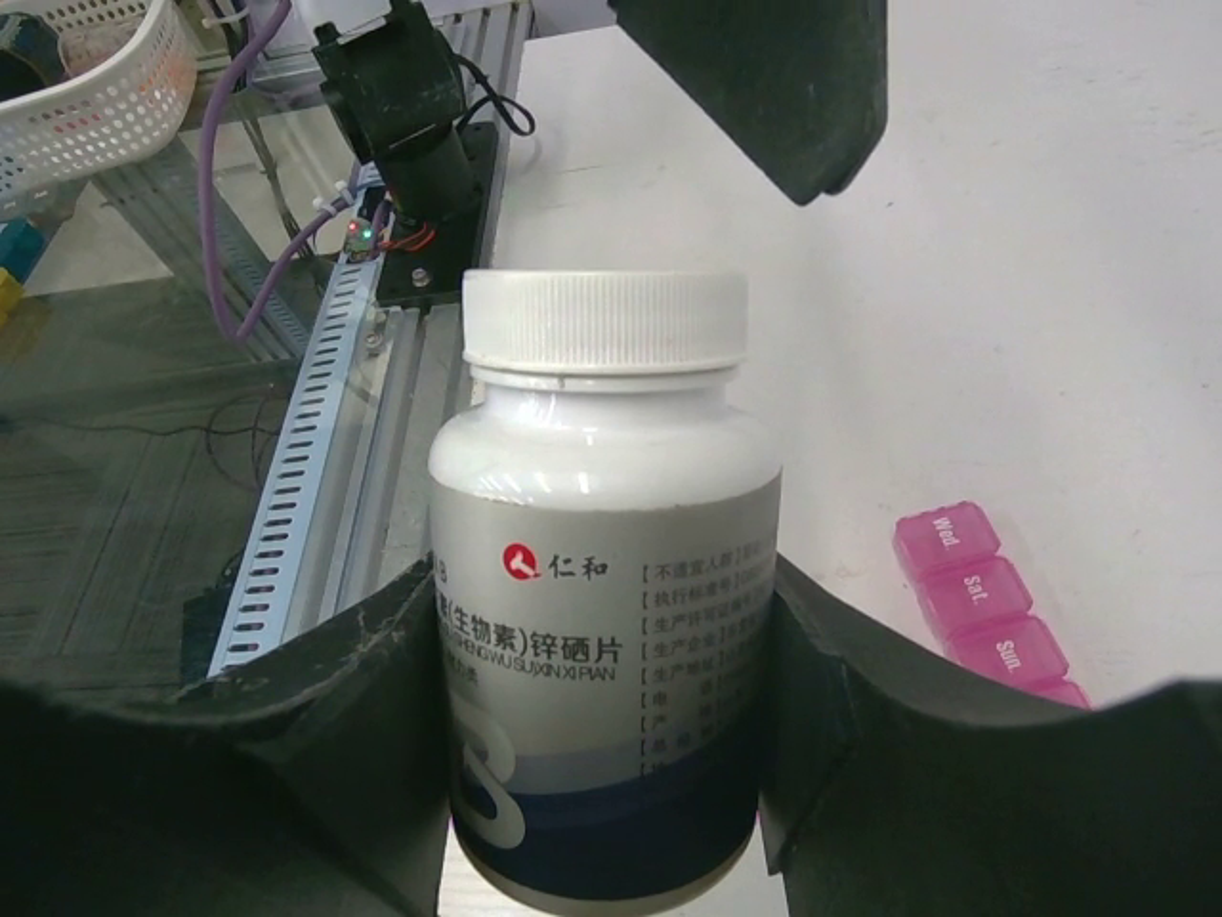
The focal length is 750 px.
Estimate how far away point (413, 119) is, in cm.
46.6
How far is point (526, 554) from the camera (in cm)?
8.9
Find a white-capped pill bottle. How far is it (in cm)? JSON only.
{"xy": [604, 574], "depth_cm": 8.8}
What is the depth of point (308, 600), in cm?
40.2
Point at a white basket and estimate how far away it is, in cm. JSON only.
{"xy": [77, 88], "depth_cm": 62.2}
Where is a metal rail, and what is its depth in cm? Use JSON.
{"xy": [335, 411], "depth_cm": 47.9}
